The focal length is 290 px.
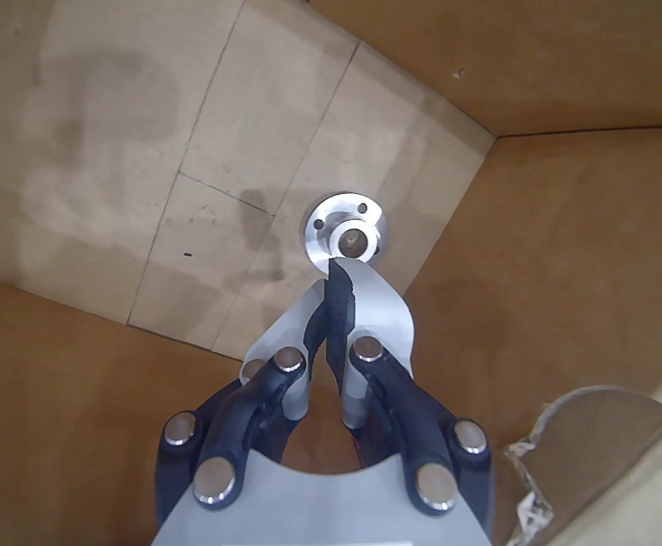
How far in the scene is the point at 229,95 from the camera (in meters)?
0.16

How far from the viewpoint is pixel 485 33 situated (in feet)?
0.37

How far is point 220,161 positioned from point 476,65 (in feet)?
0.48

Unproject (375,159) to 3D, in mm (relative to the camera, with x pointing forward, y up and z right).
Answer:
(189, 73, 28)

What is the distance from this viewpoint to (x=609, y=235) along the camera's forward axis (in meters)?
0.11

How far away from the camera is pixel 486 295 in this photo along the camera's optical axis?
161 mm

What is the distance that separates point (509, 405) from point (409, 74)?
0.619 feet

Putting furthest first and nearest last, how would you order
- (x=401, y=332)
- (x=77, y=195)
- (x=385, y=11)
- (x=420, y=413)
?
(x=77, y=195) > (x=385, y=11) > (x=401, y=332) > (x=420, y=413)

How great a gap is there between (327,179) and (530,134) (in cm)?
12.4

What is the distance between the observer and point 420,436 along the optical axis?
2.50 inches

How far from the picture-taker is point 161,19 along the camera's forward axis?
0.480 feet

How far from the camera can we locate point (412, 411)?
69 millimetres

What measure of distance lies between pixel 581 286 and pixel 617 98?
2.99 inches

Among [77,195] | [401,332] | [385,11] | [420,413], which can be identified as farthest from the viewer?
[77,195]

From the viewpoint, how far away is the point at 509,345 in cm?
13.7

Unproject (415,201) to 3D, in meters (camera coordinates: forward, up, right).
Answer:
(0.202, 0.049, 0.058)

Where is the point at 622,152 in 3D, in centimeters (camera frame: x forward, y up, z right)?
(11.5, 5.2, 12.5)

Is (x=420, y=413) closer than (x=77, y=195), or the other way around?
(x=420, y=413)

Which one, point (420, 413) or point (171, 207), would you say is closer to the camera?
point (420, 413)

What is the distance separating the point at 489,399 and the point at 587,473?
46 mm

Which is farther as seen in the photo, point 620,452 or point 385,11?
point 385,11

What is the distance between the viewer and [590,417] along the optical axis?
0.10 meters

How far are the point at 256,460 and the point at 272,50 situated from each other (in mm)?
192
